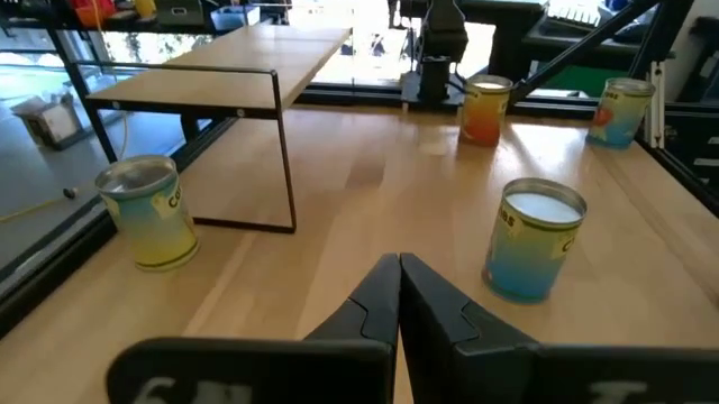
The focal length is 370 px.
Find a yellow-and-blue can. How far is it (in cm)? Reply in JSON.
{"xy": [534, 238], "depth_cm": 29.2}
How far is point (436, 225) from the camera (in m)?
0.43
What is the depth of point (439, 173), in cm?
52.7
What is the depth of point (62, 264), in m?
0.35
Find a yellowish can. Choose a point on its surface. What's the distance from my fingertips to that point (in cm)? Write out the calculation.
Where the fingertips would meet: at (396, 269), depth: about 11.0 cm
Yellowish can: at (147, 211), depth: about 32.6 cm
Forward = object depth - fingertip depth = 32.6 - 11.0 = 21.6 cm
Right of the fingertips: about -20.4 cm
Down from the fingertips: about -1.4 cm
Distance = sqrt(forward^2 + right^2 + down^2) = sqrt(21.6^2 + (-20.4)^2 + (-1.4)^2) = 29.7 cm
